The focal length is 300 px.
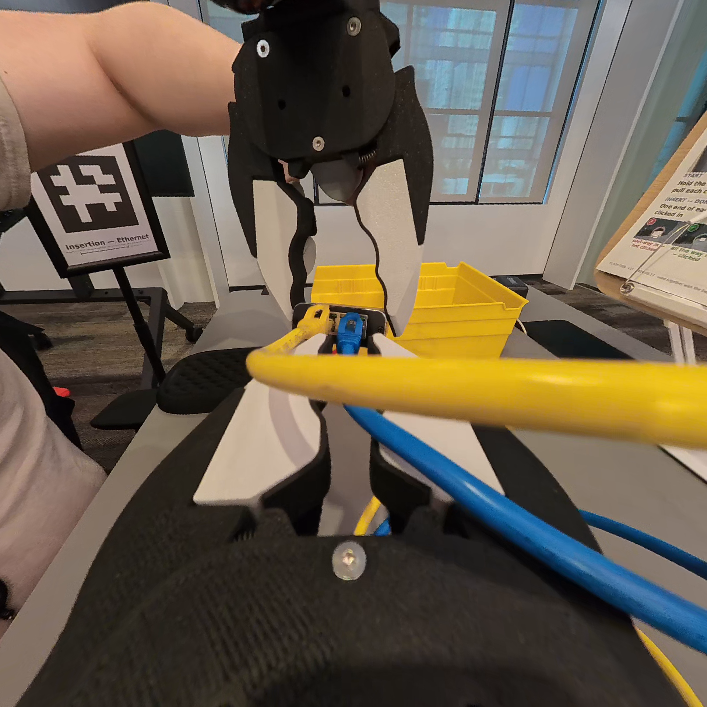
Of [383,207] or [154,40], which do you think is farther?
[154,40]

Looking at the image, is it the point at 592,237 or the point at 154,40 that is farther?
the point at 592,237

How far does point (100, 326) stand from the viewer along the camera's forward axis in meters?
2.25

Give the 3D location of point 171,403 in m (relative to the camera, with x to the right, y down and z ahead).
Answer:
(-0.217, 0.060, 0.353)

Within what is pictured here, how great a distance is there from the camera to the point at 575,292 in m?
2.91

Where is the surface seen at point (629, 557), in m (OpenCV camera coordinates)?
(0.207, 0.153, 0.222)

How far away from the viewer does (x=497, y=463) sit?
0.07m

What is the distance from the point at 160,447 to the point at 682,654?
0.43m

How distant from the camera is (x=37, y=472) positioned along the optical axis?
294 mm

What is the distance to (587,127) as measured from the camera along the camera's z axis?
8.684 feet

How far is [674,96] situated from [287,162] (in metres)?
3.87

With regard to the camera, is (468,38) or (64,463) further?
(468,38)

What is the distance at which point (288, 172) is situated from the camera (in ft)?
0.50

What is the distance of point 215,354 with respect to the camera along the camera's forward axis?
0.44 m

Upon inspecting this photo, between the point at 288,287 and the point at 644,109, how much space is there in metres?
3.78

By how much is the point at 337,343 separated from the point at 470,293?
18.29 inches

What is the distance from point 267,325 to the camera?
0.57 meters
